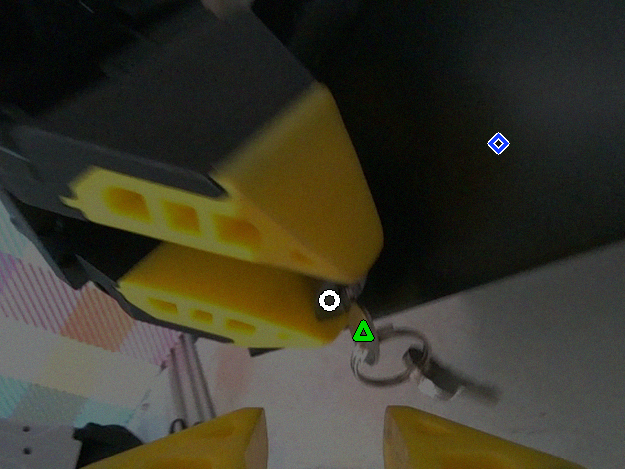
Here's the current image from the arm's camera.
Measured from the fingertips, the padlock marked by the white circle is 3.1 cm away.
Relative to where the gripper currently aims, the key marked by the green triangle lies 1.0 cm to the right and 1.2 cm up.
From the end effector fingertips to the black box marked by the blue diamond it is 6.8 cm.
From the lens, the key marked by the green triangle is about 10.5 cm away.
